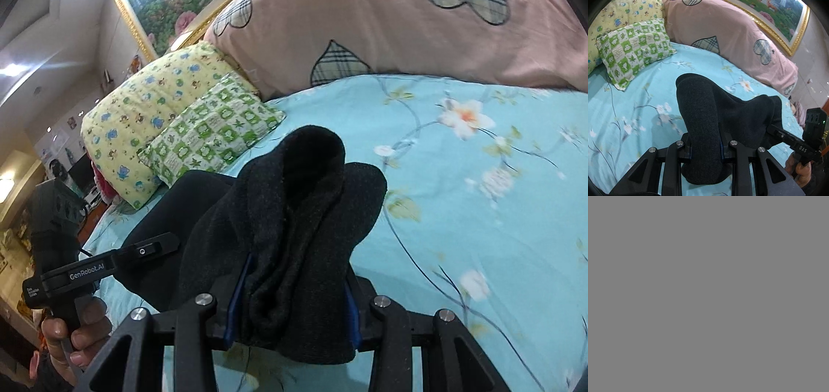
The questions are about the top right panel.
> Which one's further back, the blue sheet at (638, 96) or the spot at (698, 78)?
The blue sheet at (638, 96)
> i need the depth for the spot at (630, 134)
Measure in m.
0.141 m
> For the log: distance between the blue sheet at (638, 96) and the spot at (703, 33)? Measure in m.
0.457 m
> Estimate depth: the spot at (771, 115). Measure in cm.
15.6 cm
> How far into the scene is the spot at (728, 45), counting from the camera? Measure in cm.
46.4 cm
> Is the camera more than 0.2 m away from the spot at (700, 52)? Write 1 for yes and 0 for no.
1
